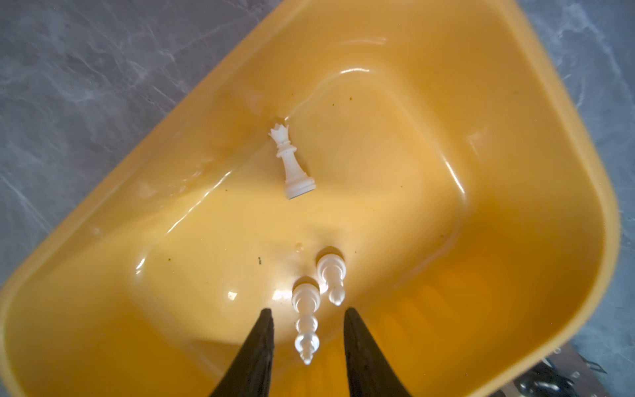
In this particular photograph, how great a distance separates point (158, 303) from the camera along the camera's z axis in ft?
0.513

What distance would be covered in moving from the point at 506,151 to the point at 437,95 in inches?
1.57

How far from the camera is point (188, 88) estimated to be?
0.444 feet

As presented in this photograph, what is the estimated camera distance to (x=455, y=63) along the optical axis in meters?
0.092

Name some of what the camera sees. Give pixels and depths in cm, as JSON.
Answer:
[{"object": "glossy yellow tray", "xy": [515, 172], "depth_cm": 10.4}]

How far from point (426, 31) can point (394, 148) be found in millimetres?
61

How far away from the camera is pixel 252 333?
0.078 metres

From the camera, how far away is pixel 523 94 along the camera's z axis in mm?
81

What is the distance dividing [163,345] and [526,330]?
0.683 ft

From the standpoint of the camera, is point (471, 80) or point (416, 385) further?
point (416, 385)

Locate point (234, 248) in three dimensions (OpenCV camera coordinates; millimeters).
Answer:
(-51, 34, 151)

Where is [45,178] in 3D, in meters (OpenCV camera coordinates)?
(-0.172, -0.010, 0.145)

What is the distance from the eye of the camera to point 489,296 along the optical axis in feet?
0.382

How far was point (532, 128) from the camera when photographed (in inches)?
3.39

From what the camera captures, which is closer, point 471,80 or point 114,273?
point 471,80

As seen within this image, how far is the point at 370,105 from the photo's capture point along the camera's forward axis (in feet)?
0.442

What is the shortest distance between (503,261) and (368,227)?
0.072m

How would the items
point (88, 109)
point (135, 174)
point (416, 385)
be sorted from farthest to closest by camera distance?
1. point (88, 109)
2. point (416, 385)
3. point (135, 174)
